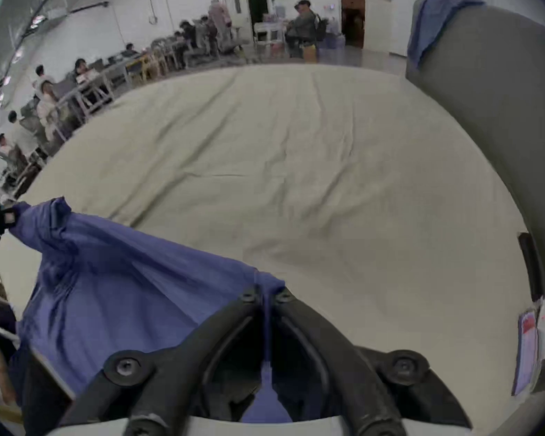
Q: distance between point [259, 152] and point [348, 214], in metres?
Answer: 0.21 metres.
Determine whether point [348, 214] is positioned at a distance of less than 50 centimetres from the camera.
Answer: Yes.
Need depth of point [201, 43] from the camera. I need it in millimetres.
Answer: 2958 millimetres.
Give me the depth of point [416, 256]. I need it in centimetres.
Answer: 23 centimetres.
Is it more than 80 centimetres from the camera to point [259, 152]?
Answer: No.
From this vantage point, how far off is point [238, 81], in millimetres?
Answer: 683 millimetres.
